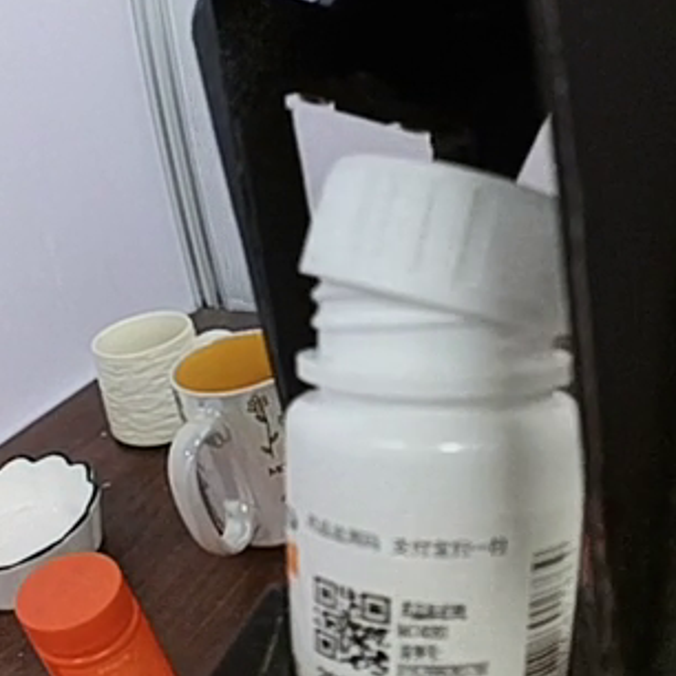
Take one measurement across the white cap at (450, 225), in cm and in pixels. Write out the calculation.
Actual span ≈ 1.3 cm
Edge pixels: (431, 305), (465, 168)
Span in the image = √((465 − 431)² + (305 − 168)²) = 141 px
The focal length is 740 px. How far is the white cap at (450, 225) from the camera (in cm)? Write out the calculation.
Depth = focal length × actual span ÷ span in the image = 740 × 1.3 ÷ 141 = 6.8 cm
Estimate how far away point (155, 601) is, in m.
0.40
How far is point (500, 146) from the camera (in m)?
0.13
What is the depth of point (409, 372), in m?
0.07
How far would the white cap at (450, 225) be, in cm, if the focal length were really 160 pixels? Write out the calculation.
Depth = focal length × actual span ÷ span in the image = 160 × 1.3 ÷ 141 = 1.5 cm
